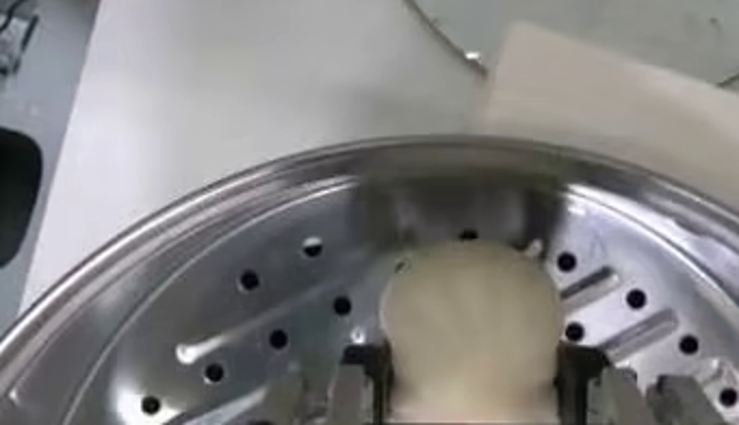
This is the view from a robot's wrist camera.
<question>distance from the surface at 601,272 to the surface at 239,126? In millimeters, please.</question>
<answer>225 millimeters</answer>
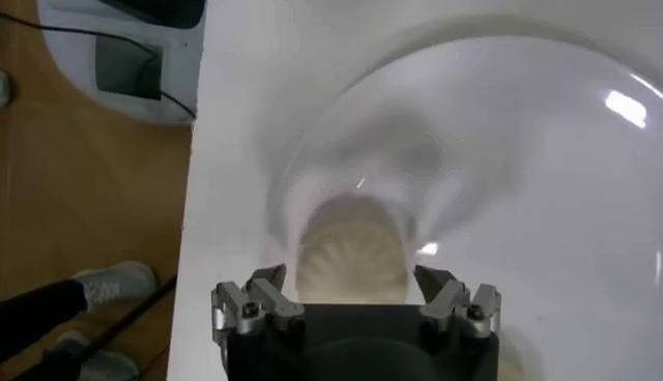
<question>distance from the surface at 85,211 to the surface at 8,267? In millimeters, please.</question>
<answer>347 millimeters</answer>
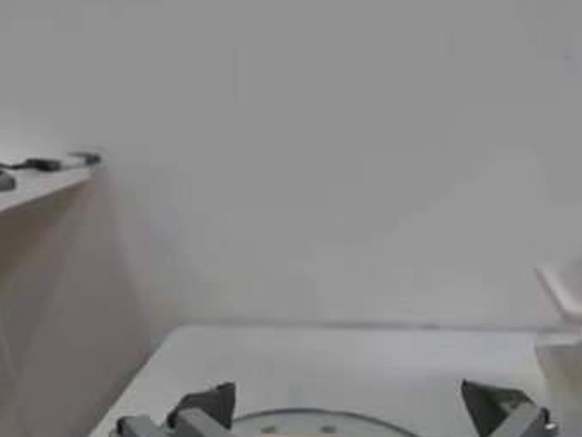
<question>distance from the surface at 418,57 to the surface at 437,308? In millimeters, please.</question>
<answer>299 millimeters</answer>
